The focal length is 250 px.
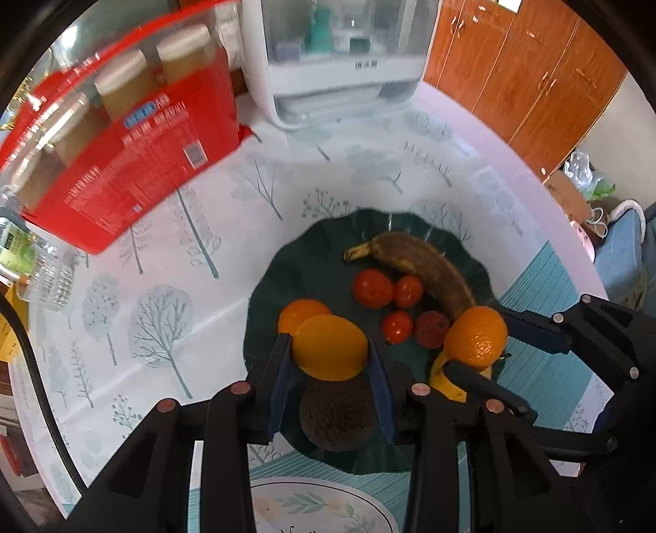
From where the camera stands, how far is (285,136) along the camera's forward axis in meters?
0.31

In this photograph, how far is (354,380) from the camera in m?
0.17

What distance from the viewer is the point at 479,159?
30.9 centimetres

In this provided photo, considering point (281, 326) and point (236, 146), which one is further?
point (236, 146)

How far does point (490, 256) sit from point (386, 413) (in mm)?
259

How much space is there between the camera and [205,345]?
0.715 feet

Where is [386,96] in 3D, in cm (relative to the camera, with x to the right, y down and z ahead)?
(9.5, -28.8, 31.7)

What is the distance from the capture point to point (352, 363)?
0.11 metres

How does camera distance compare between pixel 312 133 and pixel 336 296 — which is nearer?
pixel 336 296

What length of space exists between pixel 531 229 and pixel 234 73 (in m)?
0.53

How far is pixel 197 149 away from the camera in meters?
0.25

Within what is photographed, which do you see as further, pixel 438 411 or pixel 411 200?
pixel 411 200

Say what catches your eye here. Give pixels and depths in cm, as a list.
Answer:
- orange (330, 347): 10.9 cm
- dark green plate (287, 283): 22.1 cm
- worktop (164, 263): 24.5 cm

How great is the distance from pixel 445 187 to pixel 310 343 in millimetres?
279

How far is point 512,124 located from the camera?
106.9 centimetres

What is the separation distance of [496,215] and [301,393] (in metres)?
0.32

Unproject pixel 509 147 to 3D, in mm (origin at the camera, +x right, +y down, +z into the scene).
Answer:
(341, -244, 331)

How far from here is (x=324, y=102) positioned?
11.37 inches
